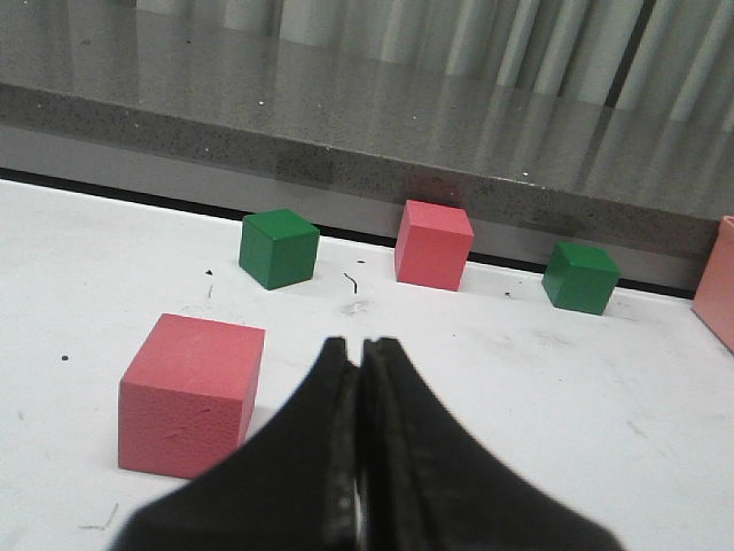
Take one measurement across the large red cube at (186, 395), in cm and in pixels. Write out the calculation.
Physical size: about 8.0 cm
Opposite edges: (174, 475), (198, 319)
Apparent size = sqrt((198 - 174)^2 + (475 - 319)^2) = 158 px
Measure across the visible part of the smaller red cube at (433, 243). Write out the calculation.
Physical size: about 7.9 cm
Opposite edges: (426, 285), (441, 206)
Apparent size = sqrt((441 - 426)^2 + (285 - 206)^2) = 80 px
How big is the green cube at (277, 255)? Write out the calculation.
Physical size: about 7.0 cm
Opposite edges: (275, 287), (282, 209)
Apparent size = sqrt((282 - 275)^2 + (287 - 209)^2) = 78 px
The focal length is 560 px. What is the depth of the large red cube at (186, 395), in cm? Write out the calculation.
Distance from the camera = focal length * physical size / apparent size = 560 * 8.0 / 158 = 28.4 cm
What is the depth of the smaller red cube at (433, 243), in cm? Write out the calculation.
Distance from the camera = focal length * physical size / apparent size = 560 * 7.9 / 80 = 55.3 cm
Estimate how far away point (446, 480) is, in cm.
6.9
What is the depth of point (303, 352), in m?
0.407
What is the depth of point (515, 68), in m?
1.112
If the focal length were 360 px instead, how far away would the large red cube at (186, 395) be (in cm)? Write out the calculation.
Distance from the camera = focal length * physical size / apparent size = 360 * 8.0 / 158 = 18.2 cm
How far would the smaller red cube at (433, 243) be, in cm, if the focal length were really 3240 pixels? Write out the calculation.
Distance from the camera = focal length * physical size / apparent size = 3240 * 7.9 / 80 = 319.9 cm
